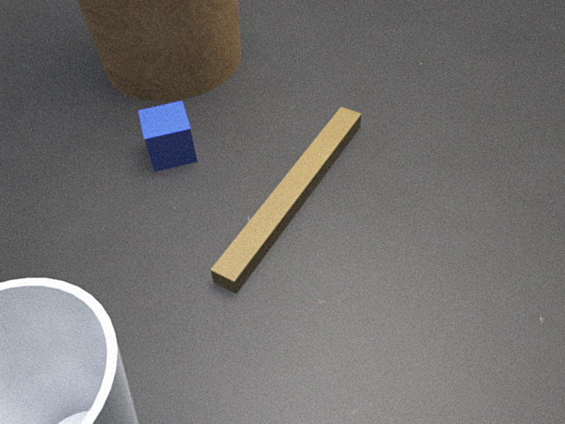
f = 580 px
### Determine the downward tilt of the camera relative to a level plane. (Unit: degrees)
49°

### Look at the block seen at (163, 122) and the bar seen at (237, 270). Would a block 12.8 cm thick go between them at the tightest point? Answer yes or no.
no

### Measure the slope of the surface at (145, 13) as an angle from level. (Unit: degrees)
88°

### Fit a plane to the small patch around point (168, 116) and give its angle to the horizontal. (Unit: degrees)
0°

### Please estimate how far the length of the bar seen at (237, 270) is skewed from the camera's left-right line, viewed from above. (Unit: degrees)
59°

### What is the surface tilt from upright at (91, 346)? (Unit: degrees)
7°

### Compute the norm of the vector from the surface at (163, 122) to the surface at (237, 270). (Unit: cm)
12.7 cm

